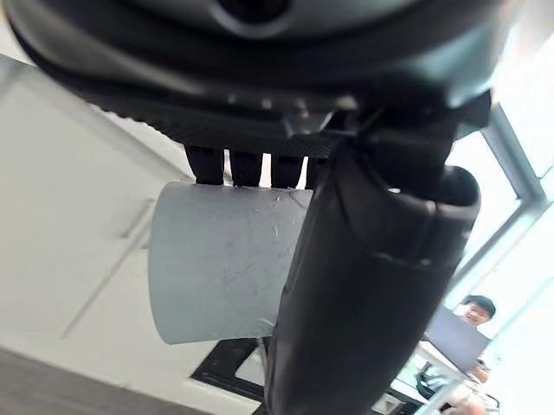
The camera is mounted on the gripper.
Looking through the camera, the point at (142, 133) is about 68.7 centimetres away.
The point at (104, 273) lies at a distance from the point at (142, 133) of about 44.8 centimetres.
The distance from the camera to the point at (450, 35) is 4.3 centimetres.
Measured in 3D, the distance from the point at (73, 79) to the point at (228, 273) is 6.9 centimetres.
Depth-wise, of the point at (104, 273) and the point at (73, 79), the nearer is the point at (73, 79).
The distance between the camera and the point at (125, 239) comes out to 77.7 centimetres.
The range from the camera to the point at (242, 267) is 9.8 centimetres.
